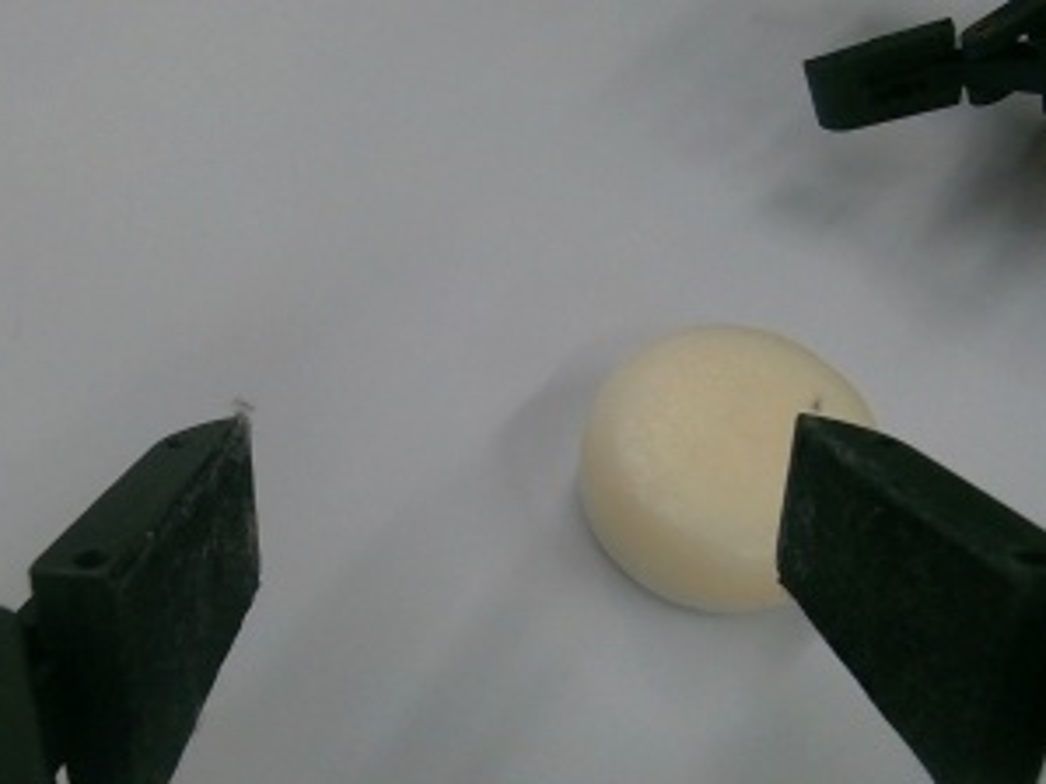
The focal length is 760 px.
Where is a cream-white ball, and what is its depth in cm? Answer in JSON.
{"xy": [683, 449], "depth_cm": 16.2}
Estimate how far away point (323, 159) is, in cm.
26.7
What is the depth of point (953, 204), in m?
0.25
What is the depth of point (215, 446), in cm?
8.8
